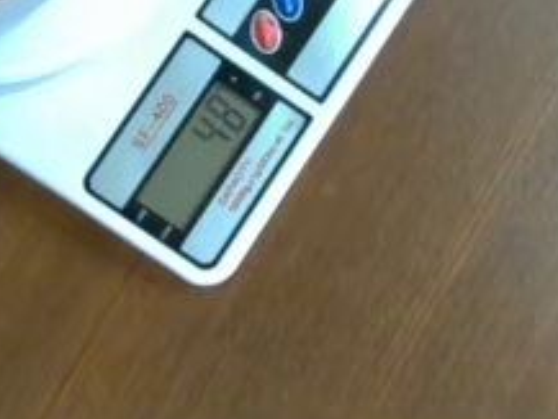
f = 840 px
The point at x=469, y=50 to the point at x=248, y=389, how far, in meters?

Going straight from the point at x=469, y=50 to the point at x=248, y=389 covers 0.155 m.

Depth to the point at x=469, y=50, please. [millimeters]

Relative to the camera, the point at x=469, y=50 sits at a depth of 331 mm.

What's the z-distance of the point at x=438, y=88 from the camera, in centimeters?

Along the camera's viewing axis, the point at x=438, y=88 is 32.8 cm out.

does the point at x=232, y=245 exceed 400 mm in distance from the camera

no

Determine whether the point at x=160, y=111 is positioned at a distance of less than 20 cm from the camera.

no

